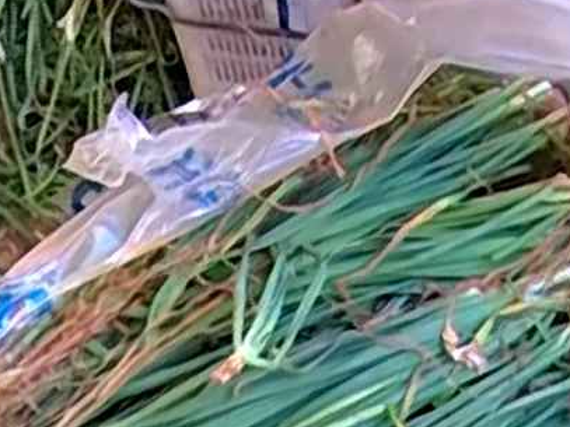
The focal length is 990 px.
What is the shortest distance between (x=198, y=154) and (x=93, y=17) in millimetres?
697

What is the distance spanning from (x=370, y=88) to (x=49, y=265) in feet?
0.96

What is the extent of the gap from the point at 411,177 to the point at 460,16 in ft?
0.42

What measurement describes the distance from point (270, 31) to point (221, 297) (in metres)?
0.63

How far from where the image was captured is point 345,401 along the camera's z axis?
1.841 feet

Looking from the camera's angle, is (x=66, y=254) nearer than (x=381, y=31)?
Yes

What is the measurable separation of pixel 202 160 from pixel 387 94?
0.523ft

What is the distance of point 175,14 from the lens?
49.40 inches

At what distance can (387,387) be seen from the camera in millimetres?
570

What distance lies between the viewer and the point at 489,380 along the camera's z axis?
1.910 ft

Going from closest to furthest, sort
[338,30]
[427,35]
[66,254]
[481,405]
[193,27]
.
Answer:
[481,405] < [66,254] < [427,35] < [338,30] < [193,27]

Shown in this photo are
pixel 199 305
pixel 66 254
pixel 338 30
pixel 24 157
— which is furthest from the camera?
pixel 24 157

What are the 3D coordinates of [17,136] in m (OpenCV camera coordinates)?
(-0.371, -0.106, 1.426)

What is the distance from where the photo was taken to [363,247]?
27.09 inches

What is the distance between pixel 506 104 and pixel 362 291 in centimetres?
29.6

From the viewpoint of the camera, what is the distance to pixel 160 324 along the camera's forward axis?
24.10 inches

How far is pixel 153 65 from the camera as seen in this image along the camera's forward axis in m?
1.41

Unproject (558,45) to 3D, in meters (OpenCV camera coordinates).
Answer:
(0.194, -0.120, 0.697)

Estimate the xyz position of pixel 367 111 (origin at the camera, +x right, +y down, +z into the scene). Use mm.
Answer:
(68, -84, 812)

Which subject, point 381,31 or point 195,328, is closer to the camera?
point 195,328

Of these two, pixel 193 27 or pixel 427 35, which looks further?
pixel 193 27

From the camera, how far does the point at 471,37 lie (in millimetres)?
725

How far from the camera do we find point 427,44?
781 millimetres
